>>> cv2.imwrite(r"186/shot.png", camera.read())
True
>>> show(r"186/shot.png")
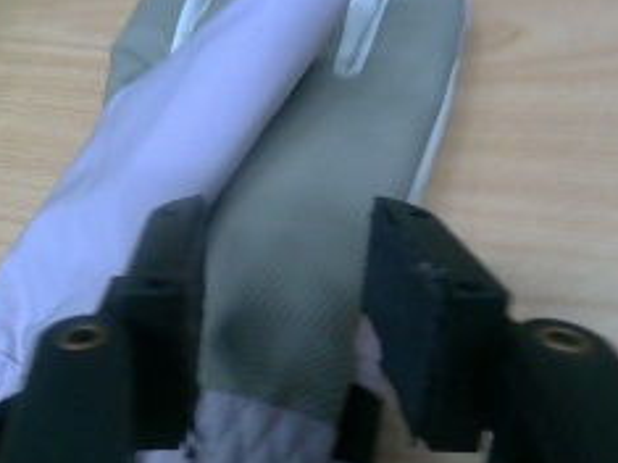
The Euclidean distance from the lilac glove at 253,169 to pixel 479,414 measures three inches.
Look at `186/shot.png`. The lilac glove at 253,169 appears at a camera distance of six inches.
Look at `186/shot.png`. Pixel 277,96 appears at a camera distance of five inches.
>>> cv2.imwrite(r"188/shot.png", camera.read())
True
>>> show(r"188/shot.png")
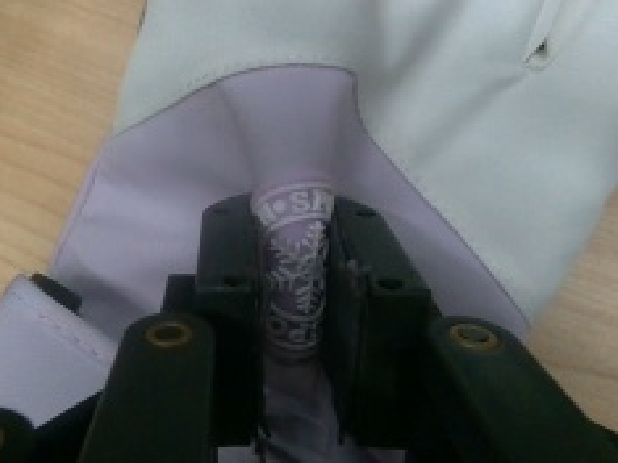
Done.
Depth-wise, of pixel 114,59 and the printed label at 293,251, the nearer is the printed label at 293,251.
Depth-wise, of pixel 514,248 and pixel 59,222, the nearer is pixel 514,248.
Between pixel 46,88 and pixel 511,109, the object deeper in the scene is pixel 46,88.
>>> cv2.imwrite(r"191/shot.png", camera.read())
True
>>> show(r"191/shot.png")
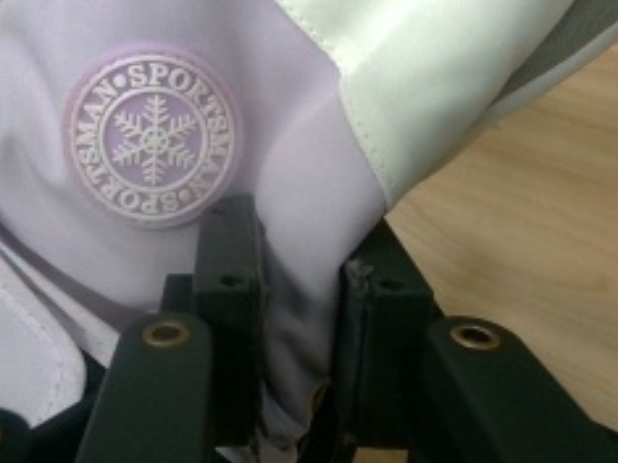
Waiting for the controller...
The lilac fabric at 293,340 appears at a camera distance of four inches.
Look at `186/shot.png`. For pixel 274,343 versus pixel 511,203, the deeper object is pixel 511,203.
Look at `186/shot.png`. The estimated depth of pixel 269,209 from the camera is five inches.
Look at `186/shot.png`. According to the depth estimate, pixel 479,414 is three inches from the camera.
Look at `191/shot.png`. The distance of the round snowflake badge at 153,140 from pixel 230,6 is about one inch.
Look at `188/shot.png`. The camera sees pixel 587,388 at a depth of six inches.
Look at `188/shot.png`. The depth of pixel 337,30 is four inches.
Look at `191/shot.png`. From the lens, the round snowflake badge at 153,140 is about three inches away.
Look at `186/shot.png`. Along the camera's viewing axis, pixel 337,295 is five inches out.
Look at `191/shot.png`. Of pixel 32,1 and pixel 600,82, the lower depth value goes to pixel 32,1.
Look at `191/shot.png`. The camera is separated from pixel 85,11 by three inches.
